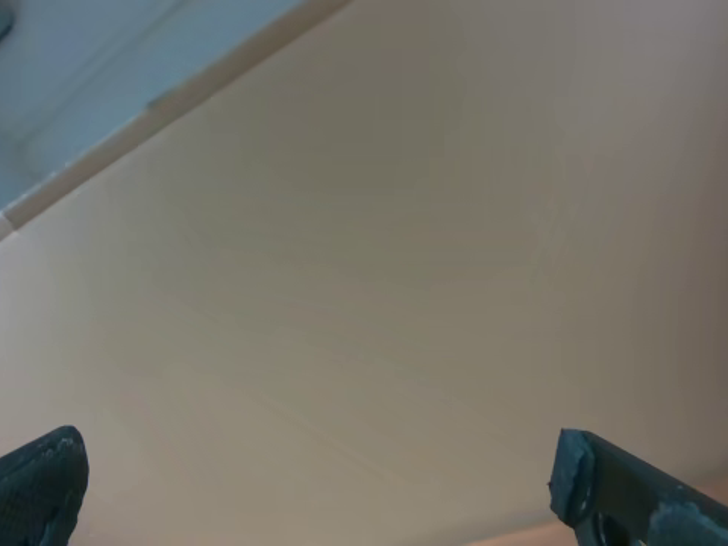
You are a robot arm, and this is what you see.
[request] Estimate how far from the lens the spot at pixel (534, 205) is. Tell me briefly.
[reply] From the lens, the spot at pixel (534, 205) is about 60.4cm away.
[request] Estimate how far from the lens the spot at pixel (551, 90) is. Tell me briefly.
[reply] From the lens, the spot at pixel (551, 90) is about 56.0cm away.
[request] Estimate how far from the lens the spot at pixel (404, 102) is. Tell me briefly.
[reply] From the lens, the spot at pixel (404, 102) is about 57.7cm away.
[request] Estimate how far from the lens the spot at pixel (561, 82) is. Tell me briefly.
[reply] From the lens, the spot at pixel (561, 82) is about 55.6cm away.
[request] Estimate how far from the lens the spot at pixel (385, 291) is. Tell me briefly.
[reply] From the lens, the spot at pixel (385, 291) is about 66.2cm away.
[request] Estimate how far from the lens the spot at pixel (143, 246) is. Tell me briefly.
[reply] From the lens, the spot at pixel (143, 246) is about 67.6cm away.
